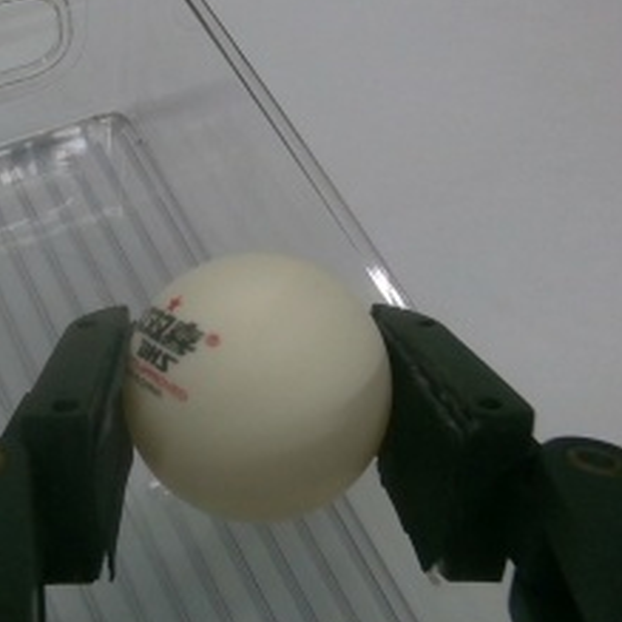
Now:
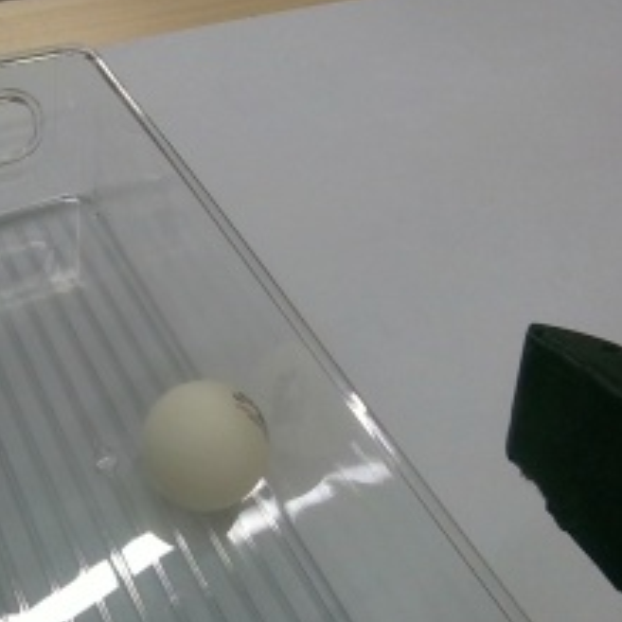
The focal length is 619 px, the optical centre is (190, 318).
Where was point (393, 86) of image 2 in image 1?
out of view
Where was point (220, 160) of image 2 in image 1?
[291, 62]
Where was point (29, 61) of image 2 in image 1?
out of view
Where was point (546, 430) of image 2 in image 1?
on the gripper
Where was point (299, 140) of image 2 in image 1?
[392, 34]
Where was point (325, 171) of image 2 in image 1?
[423, 80]
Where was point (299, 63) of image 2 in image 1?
out of view
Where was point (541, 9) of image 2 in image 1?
out of view
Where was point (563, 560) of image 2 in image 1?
out of view
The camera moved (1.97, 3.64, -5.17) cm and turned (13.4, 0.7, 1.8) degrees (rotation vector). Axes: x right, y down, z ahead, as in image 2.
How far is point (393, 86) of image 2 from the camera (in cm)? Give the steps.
Same point in image 1: out of view, so can't triangulate
Depth ≈ 36.7 cm
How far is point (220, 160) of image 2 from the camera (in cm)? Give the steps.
Same point in image 1: (291, 62)
Lens distortion: small
With the camera's turn undone = (291, 62) rotated by (-13.4, -0.7, -1.8) degrees = (272, 217)
Parallax in y = 217 − 160 = 57 px
Pixels from centre = 217 − 318 = -101 px
Depth = (focal length × move down − pixels from centre × move ahead) / parallax = (619 × 3.64 − (-101) × (-5.17)) / 57 = (2253.16 − 522.17) / 57 = 1730.99 / 57 = 30.4 cm
